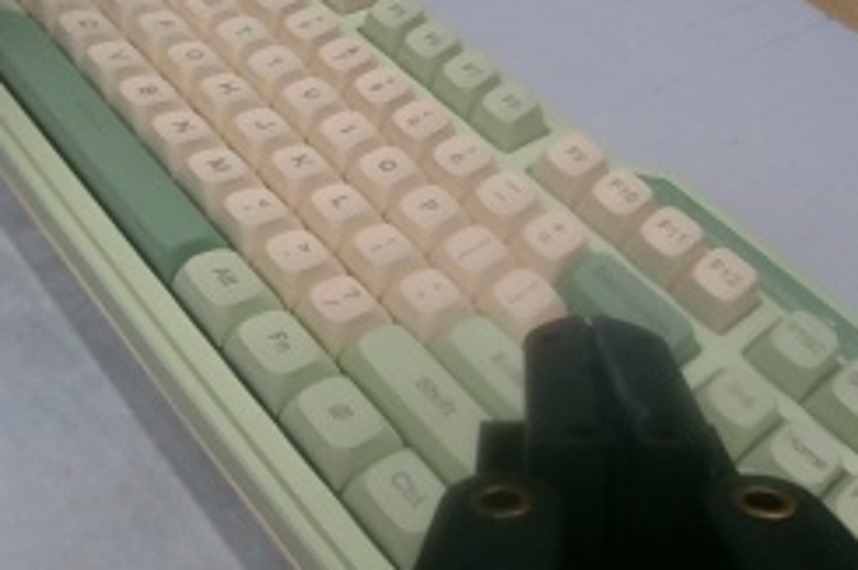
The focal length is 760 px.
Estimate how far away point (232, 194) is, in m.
0.195
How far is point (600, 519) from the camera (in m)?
0.079
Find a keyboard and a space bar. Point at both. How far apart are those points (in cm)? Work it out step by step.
Keyboard: at (323, 208), depth: about 19.8 cm
Space bar: at (148, 208), depth: about 18.9 cm
Offset in the image plane: about 4.1 cm
Depth offset = 19.8 - 18.9 = 0.9 cm
Distance = sqrt(offset in the image plane^2 + depth offset^2) = sqrt(4.1^2 + 0.9^2) = 4.2 cm
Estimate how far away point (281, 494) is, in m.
0.159
